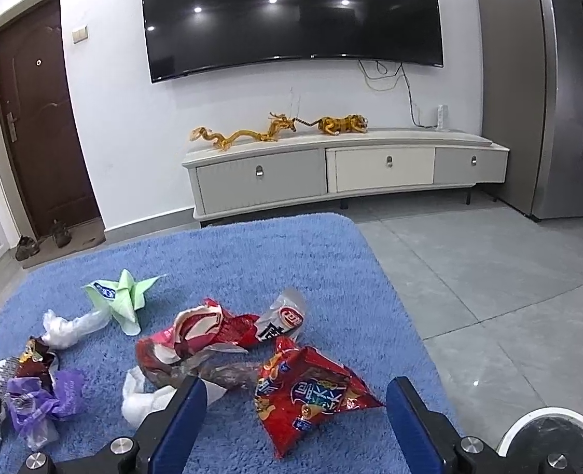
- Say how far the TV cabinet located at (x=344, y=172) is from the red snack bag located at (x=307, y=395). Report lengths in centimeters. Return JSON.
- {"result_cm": 141.0}
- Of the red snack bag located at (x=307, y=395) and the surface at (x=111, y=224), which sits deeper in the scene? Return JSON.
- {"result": "surface at (x=111, y=224)"}
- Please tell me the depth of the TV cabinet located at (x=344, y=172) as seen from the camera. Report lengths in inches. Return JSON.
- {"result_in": 58.9}
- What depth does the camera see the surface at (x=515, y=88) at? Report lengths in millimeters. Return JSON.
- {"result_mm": 1401}
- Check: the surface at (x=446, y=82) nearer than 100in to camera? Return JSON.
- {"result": true}
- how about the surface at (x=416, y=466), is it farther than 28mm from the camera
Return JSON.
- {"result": true}
